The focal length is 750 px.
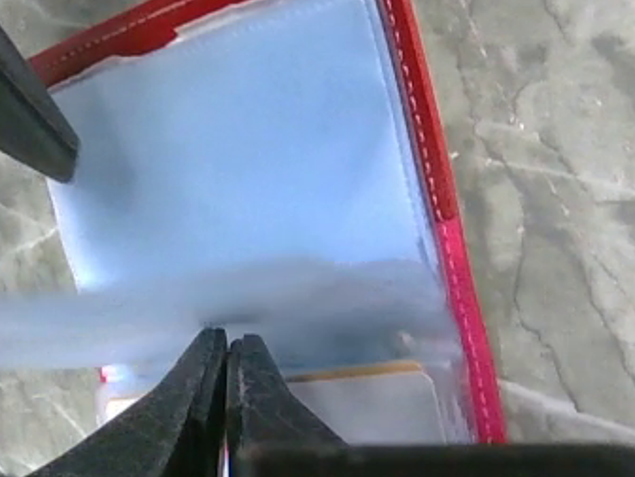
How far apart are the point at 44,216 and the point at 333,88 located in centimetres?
10.1

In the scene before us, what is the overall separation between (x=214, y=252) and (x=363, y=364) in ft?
0.13

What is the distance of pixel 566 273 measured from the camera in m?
0.14

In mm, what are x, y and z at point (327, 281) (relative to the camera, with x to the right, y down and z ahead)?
(2, 8, 147)

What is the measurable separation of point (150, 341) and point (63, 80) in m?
0.07

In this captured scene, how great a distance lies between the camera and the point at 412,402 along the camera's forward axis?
0.461ft

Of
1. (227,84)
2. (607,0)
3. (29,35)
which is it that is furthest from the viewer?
(29,35)

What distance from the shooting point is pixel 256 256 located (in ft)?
0.50

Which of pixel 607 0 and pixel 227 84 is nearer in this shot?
pixel 607 0

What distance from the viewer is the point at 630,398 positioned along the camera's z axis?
5.24 inches

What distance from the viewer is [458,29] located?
14.0 cm

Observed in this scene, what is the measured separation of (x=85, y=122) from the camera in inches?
6.70

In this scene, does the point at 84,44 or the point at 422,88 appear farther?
the point at 84,44

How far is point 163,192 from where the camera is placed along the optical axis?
0.16 meters

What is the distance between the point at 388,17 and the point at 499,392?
0.239ft

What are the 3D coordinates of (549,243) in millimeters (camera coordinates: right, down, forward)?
(41, 1, 137)

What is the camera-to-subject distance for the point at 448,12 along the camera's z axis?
14.0cm

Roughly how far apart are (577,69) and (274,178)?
0.06m

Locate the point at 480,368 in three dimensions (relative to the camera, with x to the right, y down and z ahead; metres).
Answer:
(0.030, 0.024, 0.142)

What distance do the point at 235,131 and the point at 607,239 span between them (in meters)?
0.07

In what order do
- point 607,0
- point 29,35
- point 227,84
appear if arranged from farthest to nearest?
point 29,35
point 227,84
point 607,0

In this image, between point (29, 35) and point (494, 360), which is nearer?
point (494, 360)

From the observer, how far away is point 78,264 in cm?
17.9
